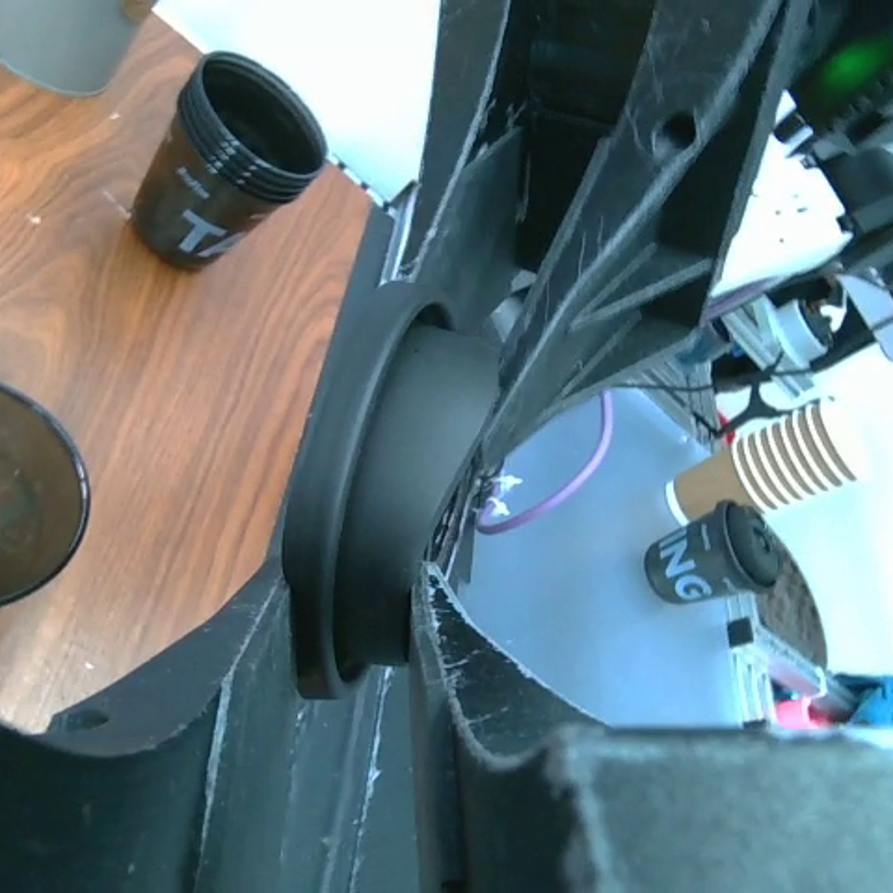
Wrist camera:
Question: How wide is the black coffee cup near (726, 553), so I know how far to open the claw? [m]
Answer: Approximately 0.076 m

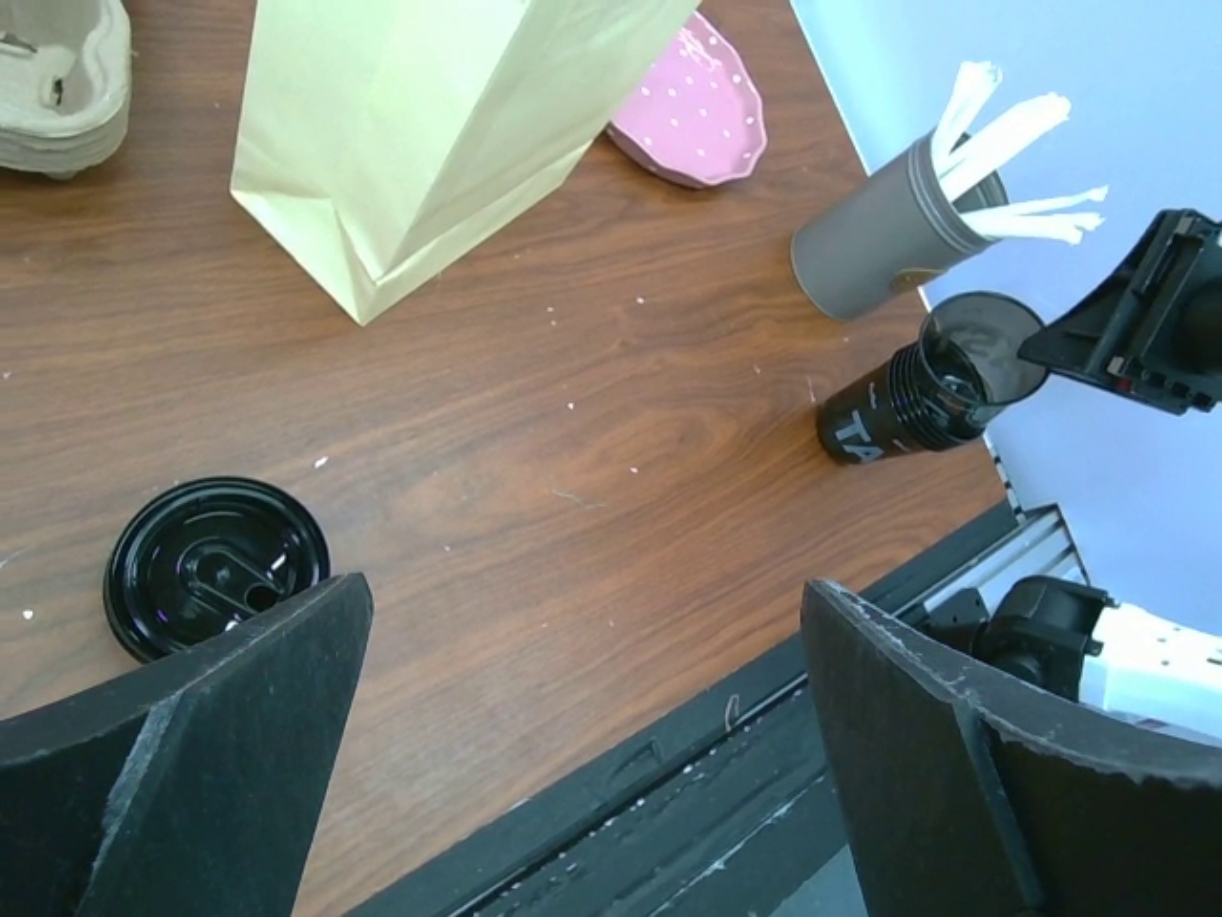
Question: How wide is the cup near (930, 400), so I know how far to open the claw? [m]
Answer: Approximately 0.087 m

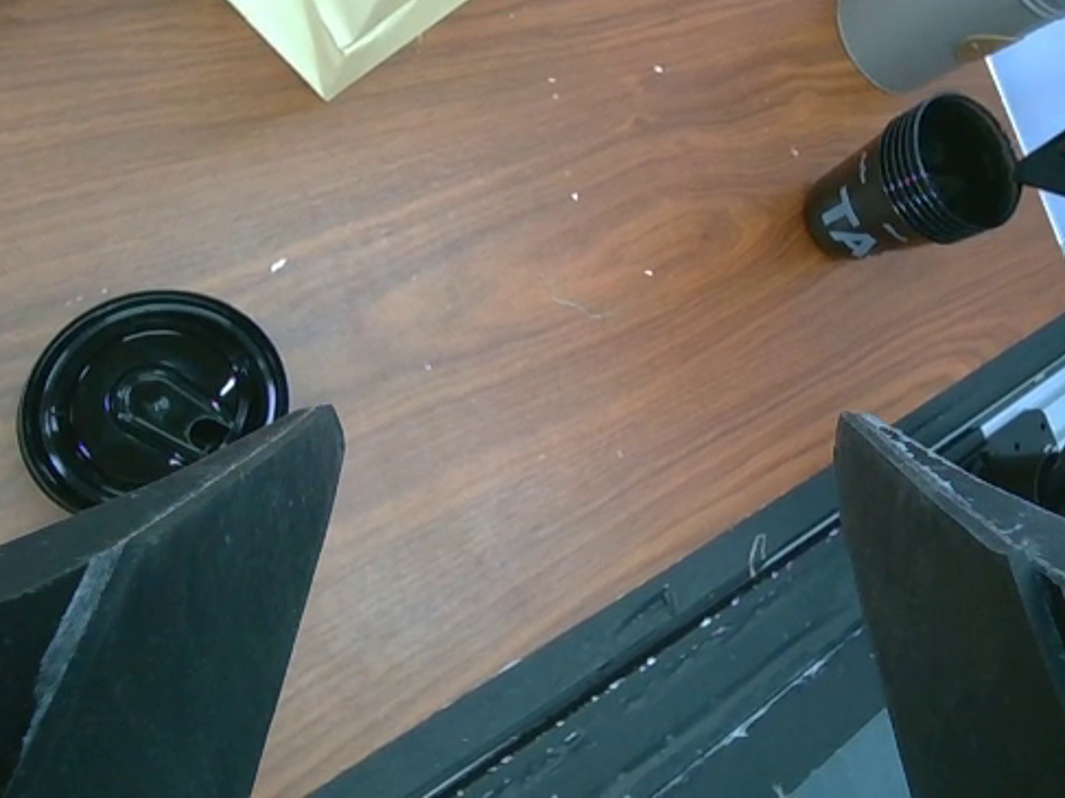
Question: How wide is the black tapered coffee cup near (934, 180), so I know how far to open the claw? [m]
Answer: Approximately 0.078 m

